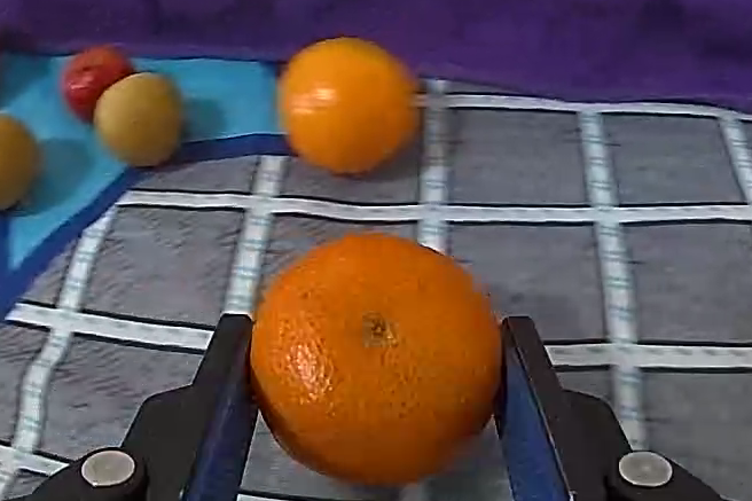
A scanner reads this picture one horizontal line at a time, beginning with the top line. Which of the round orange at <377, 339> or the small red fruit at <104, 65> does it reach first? the small red fruit
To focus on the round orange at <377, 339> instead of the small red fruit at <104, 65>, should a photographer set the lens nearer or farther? nearer
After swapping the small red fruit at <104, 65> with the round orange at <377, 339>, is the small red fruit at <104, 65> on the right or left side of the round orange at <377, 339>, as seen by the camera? right
